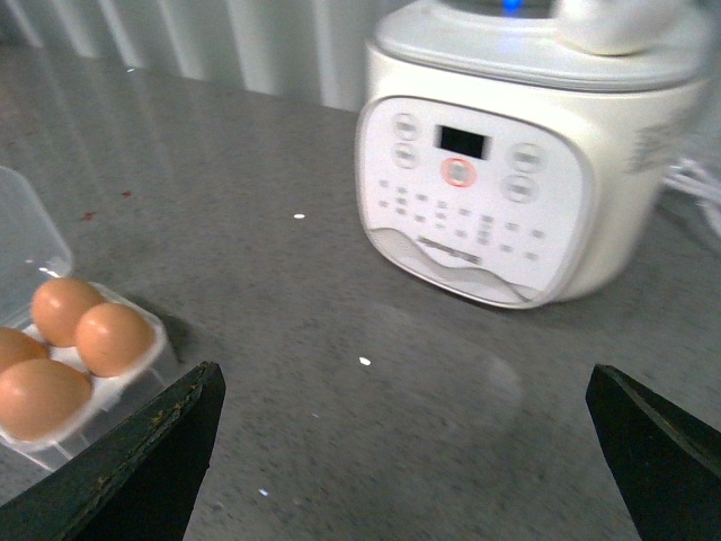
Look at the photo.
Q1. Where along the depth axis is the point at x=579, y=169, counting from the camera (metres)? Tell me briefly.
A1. 0.223 m or so.

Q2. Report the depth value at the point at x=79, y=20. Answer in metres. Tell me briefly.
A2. 0.842 m from the camera.

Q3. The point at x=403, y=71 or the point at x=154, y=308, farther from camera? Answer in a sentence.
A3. The point at x=154, y=308 sits farther back.

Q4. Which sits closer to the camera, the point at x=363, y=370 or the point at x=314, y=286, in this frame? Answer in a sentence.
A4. The point at x=363, y=370 is nearer the lens.

